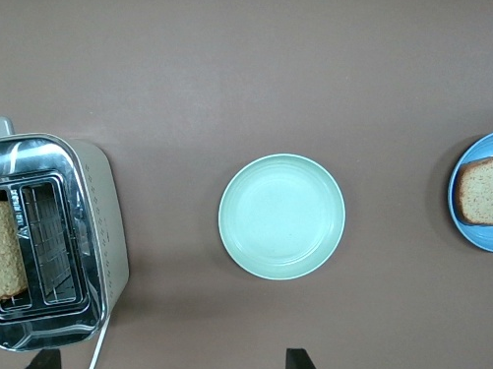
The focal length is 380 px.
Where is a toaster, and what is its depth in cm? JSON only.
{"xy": [56, 184], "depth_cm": 42.1}
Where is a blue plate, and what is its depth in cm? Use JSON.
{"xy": [492, 238], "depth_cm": 61.6}
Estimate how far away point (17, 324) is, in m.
0.44
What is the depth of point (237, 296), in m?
0.63
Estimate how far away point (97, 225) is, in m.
0.45
